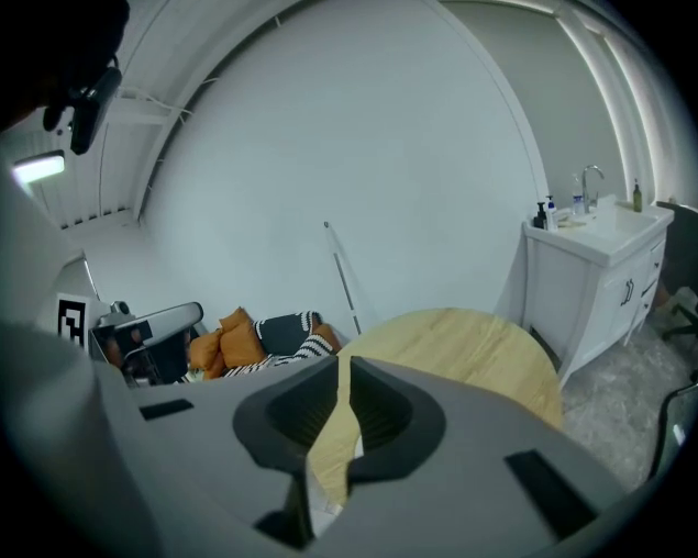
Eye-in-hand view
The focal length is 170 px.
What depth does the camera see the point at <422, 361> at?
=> 38.5 cm.
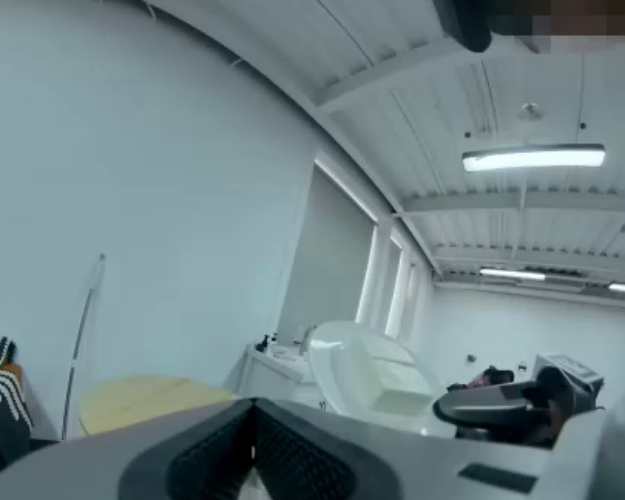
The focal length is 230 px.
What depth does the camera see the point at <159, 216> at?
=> 104.8 cm.
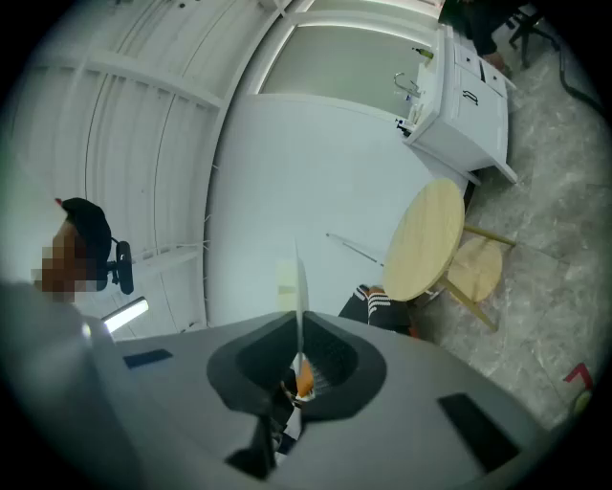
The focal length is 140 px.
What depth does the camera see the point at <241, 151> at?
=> 138.3 cm.
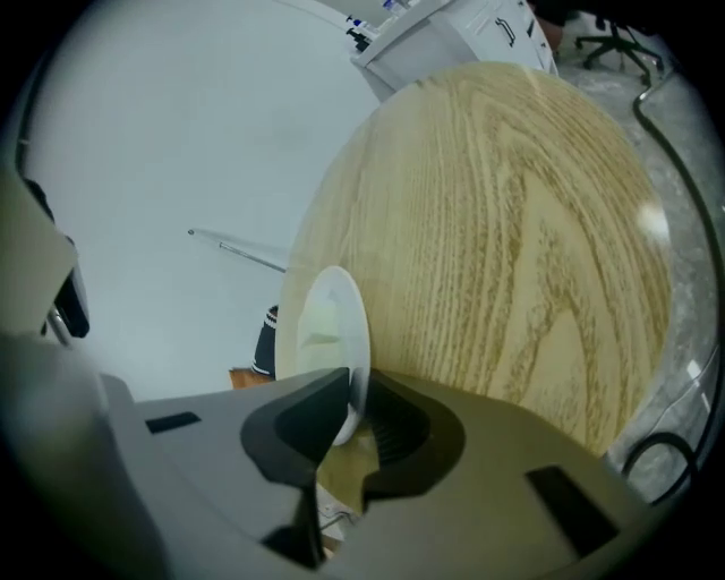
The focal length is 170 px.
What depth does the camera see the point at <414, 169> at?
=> 12.7 cm.
